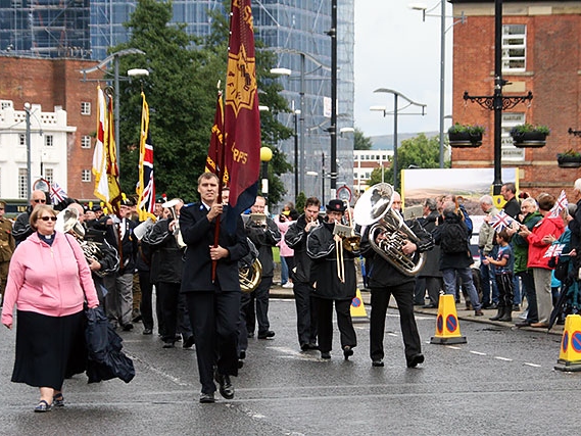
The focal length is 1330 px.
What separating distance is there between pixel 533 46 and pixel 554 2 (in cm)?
178

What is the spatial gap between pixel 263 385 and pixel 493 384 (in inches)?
88.0

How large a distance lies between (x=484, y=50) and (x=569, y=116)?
4080 mm

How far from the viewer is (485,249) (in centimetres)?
2194

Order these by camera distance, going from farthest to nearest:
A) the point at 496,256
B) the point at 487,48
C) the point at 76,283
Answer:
the point at 487,48 > the point at 496,256 > the point at 76,283

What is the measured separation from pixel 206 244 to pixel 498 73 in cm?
1344

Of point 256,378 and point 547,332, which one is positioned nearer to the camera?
point 256,378

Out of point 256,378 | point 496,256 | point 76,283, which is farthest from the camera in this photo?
point 496,256

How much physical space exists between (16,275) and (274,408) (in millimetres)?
2465

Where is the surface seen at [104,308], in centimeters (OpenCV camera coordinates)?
(-271, 133, 1939)

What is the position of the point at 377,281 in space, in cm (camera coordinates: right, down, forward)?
(97, 70, 1475)

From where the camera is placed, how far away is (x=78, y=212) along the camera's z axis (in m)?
17.5

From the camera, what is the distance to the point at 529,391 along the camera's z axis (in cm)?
1227

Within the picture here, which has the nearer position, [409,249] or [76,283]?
[76,283]

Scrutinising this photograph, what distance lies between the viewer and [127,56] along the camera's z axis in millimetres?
67653

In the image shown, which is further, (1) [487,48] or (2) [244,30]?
(1) [487,48]

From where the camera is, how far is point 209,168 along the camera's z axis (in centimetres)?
1706

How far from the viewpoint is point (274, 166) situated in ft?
244

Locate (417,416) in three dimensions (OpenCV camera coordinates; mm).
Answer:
(1024, 1602, 10716)

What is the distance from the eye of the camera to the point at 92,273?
1698 cm

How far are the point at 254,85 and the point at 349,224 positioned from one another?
4033mm

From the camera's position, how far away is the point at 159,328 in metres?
18.2

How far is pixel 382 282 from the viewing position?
14.7 meters
